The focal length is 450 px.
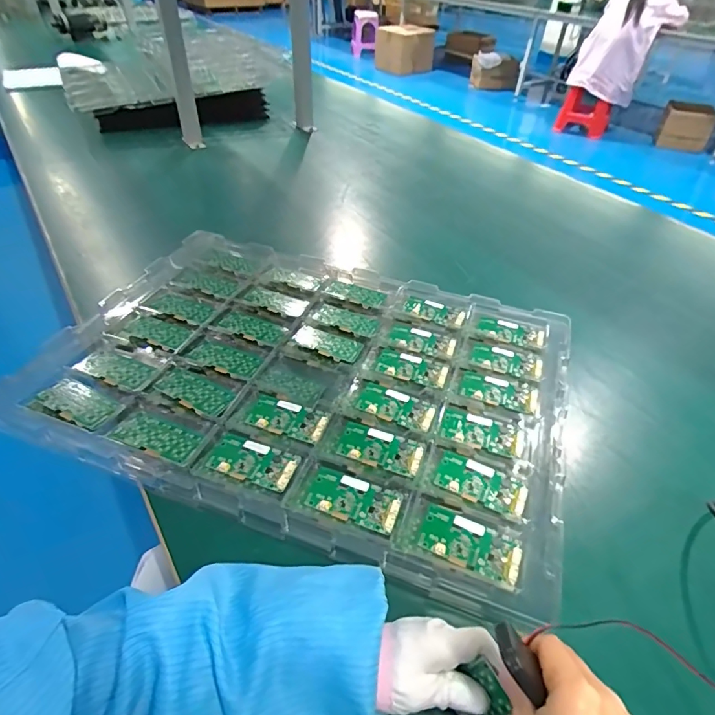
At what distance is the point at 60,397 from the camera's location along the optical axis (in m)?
0.543

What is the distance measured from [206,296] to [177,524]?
1.188ft

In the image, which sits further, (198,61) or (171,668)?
(198,61)

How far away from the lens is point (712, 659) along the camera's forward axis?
0.381m

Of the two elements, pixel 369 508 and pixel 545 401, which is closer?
pixel 369 508

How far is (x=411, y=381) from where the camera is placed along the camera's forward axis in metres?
0.589

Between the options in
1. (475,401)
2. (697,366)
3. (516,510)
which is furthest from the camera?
(697,366)

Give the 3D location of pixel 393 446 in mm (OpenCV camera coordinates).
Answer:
(41, 102, 509)

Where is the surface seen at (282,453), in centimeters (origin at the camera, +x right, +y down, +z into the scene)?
(-8.3, 10.7, 49.8)

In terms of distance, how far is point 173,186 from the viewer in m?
1.214

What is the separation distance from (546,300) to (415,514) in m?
0.494

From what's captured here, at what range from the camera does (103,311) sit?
0.680 meters

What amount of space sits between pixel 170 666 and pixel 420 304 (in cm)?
54.8

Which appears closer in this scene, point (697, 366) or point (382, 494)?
point (382, 494)

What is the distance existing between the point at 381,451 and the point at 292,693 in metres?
0.244

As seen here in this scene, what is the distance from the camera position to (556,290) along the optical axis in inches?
31.47

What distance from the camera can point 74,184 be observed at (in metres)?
1.200

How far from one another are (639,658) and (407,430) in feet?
0.959

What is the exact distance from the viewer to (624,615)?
413mm

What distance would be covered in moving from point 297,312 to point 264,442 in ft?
0.778

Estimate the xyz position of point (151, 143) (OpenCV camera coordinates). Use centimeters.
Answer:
(-58.9, -61.1, 129.9)

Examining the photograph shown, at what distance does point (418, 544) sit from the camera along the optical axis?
16.87 inches

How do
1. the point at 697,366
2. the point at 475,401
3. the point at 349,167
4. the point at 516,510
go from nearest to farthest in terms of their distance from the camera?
1. the point at 516,510
2. the point at 475,401
3. the point at 697,366
4. the point at 349,167
